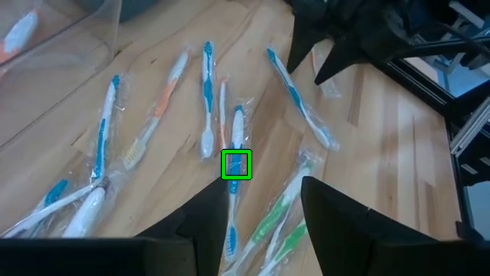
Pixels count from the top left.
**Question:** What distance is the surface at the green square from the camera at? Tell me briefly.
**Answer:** I'd say 281 mm.

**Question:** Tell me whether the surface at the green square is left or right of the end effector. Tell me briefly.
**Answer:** The answer is left.

